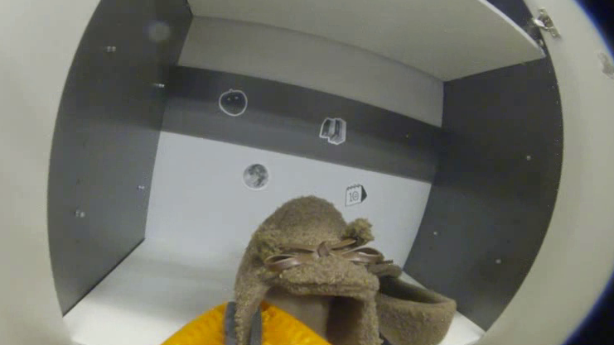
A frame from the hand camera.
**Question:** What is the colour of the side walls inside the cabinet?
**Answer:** Dark grey

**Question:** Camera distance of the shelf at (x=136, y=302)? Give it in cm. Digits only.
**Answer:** 21.3

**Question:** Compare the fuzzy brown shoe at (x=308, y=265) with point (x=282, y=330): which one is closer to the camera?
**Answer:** point (x=282, y=330)

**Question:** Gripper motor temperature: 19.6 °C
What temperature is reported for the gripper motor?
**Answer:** The reported gripper motor temperature is 19.6 °C.

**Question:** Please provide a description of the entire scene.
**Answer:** The view looks into an open cabinet with dark grey side walls and a light-coloured base. Four small cut-out pictures are attached to its back wall, which has a dark horizontal band. In the foreground are fuzzy brown items resembling footwear, one decorated with a shiny bow, alongside a yellow-orange object at the lower edge.

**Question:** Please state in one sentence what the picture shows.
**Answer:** The picture shows fuzzy brown footwear-like items, one with a bow, in front of the interior of an open cabinet with small pictures on its back wall.

